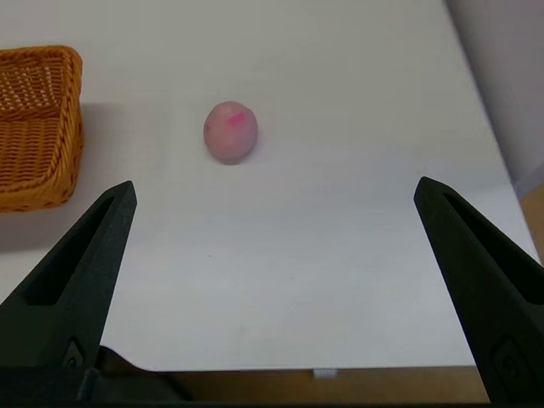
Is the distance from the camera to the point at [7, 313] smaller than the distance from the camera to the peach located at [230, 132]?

yes

